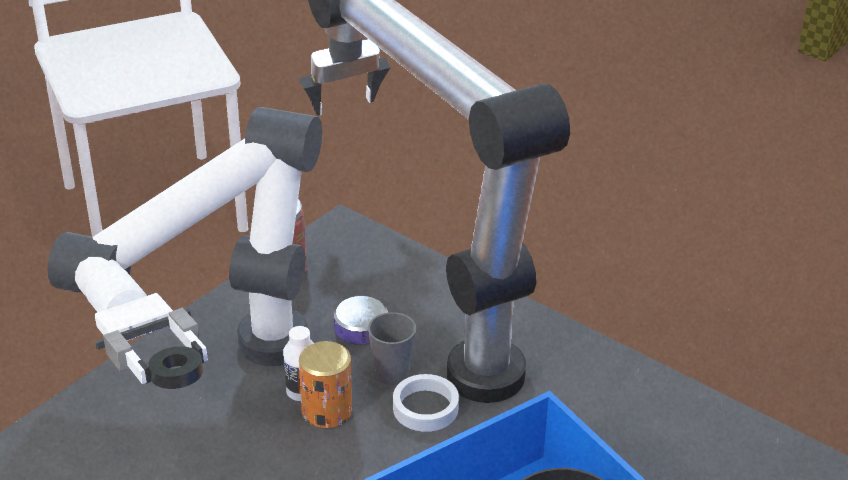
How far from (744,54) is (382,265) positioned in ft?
8.250

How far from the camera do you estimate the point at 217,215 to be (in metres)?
3.752

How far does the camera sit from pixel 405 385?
2051 millimetres

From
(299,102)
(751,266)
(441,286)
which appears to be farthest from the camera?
(299,102)

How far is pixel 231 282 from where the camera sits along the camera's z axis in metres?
2.049

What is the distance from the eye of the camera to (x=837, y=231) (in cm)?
371.9

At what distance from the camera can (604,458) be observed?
1.824 meters

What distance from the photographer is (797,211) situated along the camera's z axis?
12.437ft

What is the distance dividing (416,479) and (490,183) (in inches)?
15.78

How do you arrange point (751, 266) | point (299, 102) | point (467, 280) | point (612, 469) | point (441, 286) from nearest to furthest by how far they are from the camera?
point (612, 469), point (467, 280), point (441, 286), point (751, 266), point (299, 102)

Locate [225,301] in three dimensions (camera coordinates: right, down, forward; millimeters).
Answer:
(-321, 99, 2240)

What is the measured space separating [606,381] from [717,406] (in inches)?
6.60

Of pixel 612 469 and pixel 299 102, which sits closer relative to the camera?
pixel 612 469

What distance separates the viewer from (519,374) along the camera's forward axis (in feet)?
6.750

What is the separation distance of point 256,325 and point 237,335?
0.147 feet

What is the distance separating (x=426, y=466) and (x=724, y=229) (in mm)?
2092

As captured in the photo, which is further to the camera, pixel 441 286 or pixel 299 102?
pixel 299 102

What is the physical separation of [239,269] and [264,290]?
0.048 m

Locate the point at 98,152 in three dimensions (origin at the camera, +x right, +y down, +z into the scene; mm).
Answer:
(-938, -252, 3993)

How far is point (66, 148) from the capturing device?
377.0 centimetres

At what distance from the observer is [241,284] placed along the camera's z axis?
6.713 feet

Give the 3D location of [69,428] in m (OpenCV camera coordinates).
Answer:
(-0.513, 0.273, 2.007)

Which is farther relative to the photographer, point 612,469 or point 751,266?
point 751,266
